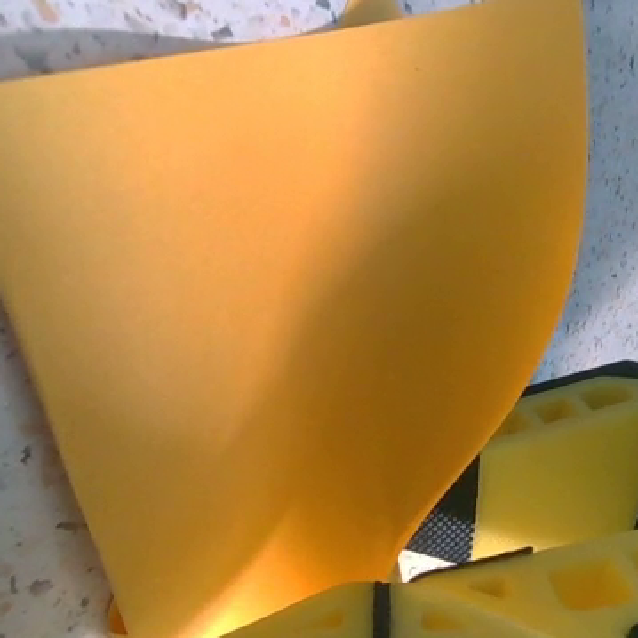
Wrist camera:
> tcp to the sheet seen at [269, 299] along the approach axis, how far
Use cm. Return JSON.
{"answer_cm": 2.3}
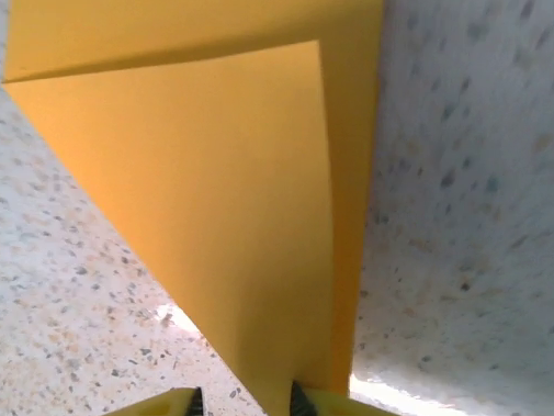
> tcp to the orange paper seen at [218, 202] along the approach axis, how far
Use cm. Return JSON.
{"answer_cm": 4.9}
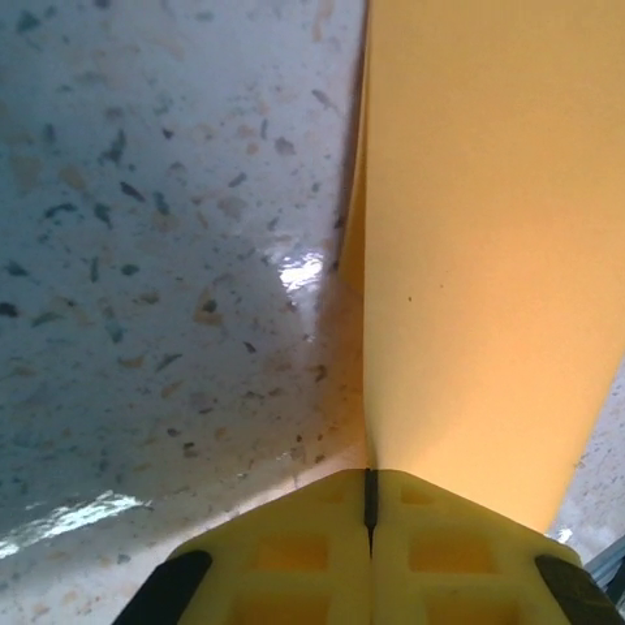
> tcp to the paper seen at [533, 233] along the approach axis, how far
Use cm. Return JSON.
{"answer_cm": 3.0}
